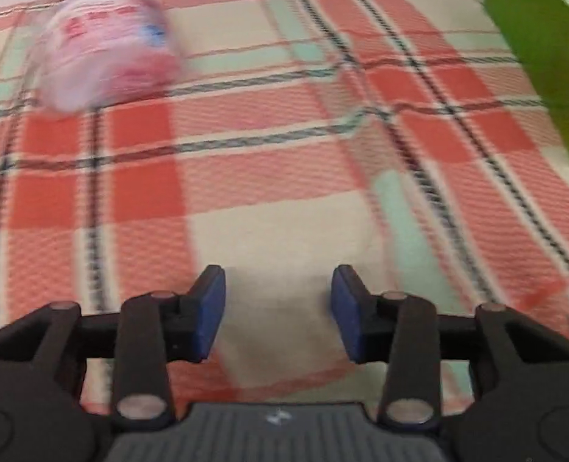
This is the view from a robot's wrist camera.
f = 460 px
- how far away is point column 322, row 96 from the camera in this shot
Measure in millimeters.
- approximately 240mm
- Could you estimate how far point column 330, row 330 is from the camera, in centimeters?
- approximately 16.0cm
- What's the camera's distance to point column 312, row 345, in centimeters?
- approximately 15.6cm
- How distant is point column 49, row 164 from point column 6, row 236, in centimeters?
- approximately 4.5cm
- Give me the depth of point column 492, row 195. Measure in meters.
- approximately 0.202m
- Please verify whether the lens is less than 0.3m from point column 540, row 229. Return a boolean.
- true
